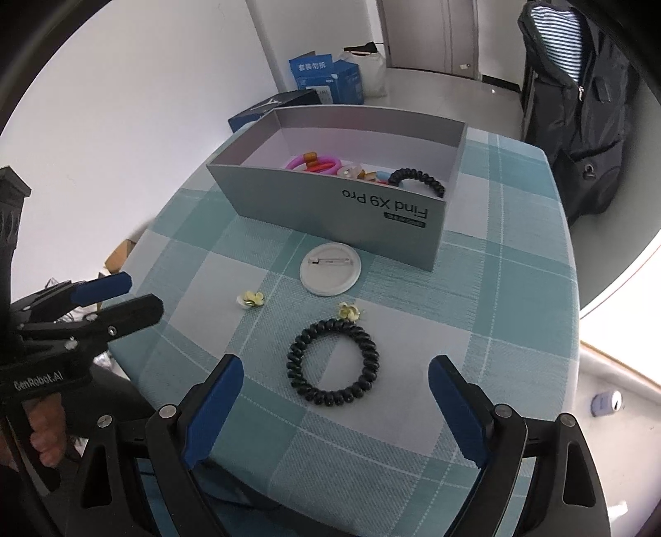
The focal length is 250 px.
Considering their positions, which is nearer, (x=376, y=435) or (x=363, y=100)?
(x=376, y=435)

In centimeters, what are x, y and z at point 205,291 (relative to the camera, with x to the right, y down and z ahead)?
(-10.8, 0.4, 18.7)

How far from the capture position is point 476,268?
152 millimetres

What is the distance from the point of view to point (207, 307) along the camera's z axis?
0.180 meters

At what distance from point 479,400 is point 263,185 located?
0.173 meters

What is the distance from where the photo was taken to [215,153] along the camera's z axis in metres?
0.309

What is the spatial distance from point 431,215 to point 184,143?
1.073 meters

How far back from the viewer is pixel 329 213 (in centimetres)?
15.7

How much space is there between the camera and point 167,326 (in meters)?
0.178

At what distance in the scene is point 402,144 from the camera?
0.598 feet

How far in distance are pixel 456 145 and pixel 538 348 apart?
0.153 m

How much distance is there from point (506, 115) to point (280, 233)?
5.483ft

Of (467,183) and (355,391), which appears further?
(467,183)

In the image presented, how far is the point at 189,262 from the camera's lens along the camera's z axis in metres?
0.208

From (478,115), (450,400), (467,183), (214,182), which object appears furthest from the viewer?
(478,115)

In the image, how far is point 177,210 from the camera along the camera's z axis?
25.6 cm

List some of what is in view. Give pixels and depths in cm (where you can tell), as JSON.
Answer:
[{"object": "grey box", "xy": [331, 207], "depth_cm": 15.0}, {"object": "pink ring", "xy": [316, 162]}, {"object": "white round badge", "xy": [329, 267], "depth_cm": 17.2}, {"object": "black coil hair tie", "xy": [333, 362]}]

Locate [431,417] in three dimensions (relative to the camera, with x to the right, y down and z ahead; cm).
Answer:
(5.0, 6.9, 11.6)
